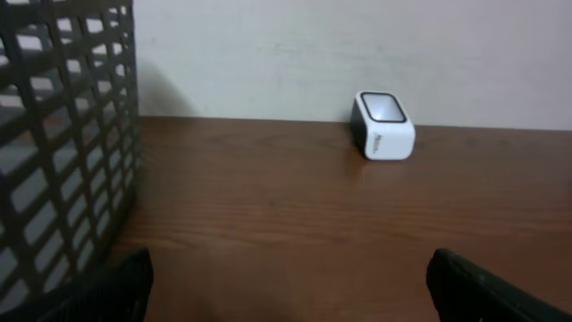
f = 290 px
Query: How much do the fingers need to go left or right to get in line with the white barcode scanner?
A) 16 cm right
B) 16 cm left
Result: A
Query: Tell me the along-axis distance from the gripper's tips to the white barcode scanner.
A) 40 cm
B) 22 cm
Result: A
